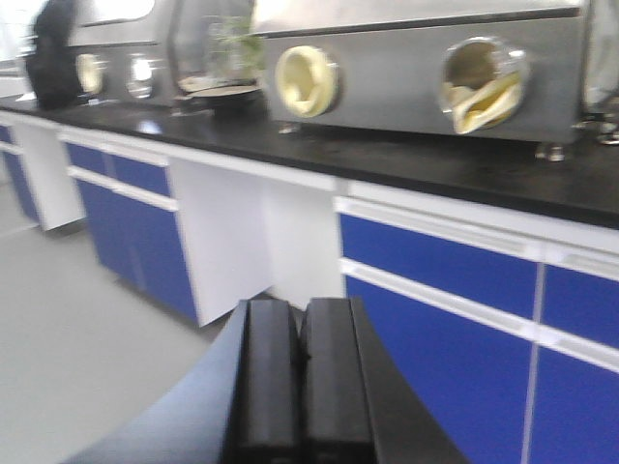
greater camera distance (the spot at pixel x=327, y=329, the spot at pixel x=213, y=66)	The spot at pixel x=213, y=66
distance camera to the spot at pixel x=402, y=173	82.6 centimetres
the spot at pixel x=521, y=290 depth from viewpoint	74.7 centimetres
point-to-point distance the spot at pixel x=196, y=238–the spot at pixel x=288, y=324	146.5 centimetres
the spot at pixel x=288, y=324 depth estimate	10.7 centimetres
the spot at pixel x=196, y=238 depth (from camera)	153.4 centimetres
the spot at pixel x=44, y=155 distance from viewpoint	250.4 centimetres
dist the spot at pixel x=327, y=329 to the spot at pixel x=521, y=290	73.4 centimetres
